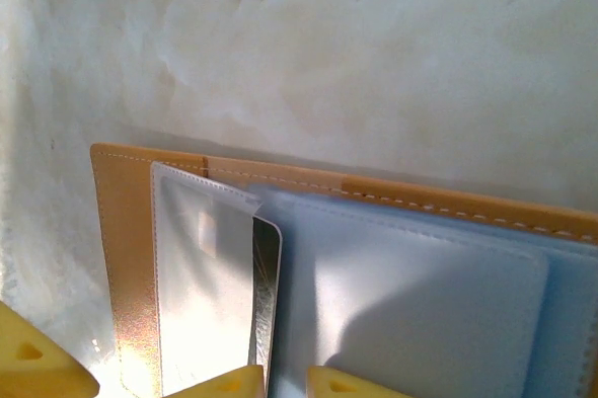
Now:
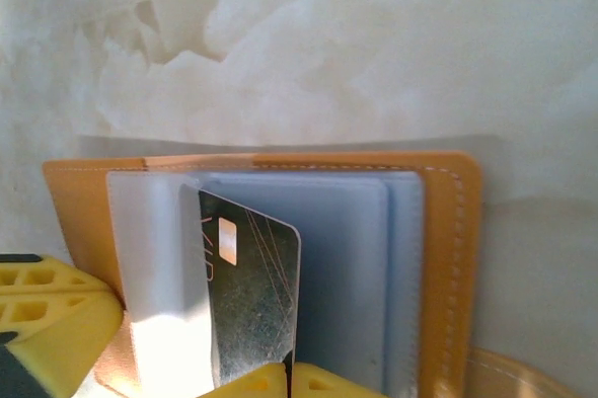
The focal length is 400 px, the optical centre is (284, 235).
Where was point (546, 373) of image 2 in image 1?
out of view
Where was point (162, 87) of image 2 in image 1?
[256, 32]
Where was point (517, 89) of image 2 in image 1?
out of view
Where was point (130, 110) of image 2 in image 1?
[204, 62]
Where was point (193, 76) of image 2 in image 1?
[306, 18]
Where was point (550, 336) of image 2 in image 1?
out of view
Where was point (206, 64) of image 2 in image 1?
[330, 1]
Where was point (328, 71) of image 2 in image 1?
[563, 20]
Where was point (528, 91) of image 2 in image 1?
out of view
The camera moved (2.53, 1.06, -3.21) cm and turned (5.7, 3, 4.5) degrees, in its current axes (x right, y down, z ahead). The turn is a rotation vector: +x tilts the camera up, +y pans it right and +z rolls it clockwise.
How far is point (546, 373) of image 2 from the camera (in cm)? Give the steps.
Same point in image 1: out of view, so can't triangulate
Depth ≈ 7.8 cm
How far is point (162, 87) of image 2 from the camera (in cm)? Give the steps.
Same point in image 1: (256, 32)
Lens distortion: small
Corrected for the turn = (256, 32) rotated by (-5.7, -3, -4.5) degrees = (223, 82)
Disparity in x = 223 − 162 = 61 px
Pixels from centre = 223 − 284 = -61 px
Depth = (focal length × move right − pixels from centre × move ahead) ÷ disparity = (400 × 2.53 − (-61) × (-3.21)) ÷ 61 = (1012 − 195.81) ÷ 61 = 816.19 ÷ 61 = 13.4 cm
